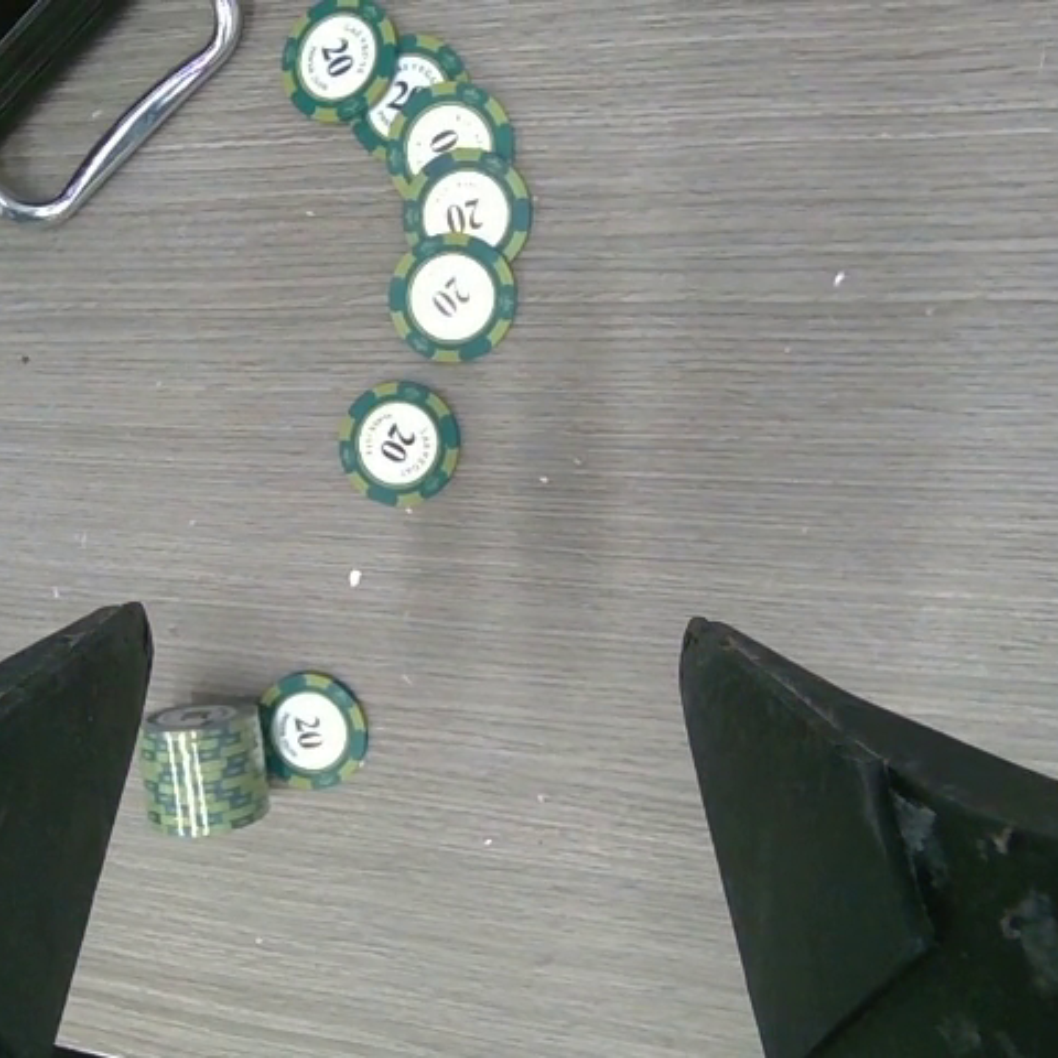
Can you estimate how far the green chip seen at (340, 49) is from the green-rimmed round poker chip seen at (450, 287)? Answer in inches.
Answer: 3.3 in
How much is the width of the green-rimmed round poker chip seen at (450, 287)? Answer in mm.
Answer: 40 mm
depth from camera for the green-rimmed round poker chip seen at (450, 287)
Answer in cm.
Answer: 29.7 cm
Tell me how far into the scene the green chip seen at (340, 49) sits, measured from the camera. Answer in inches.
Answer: 11.9 in
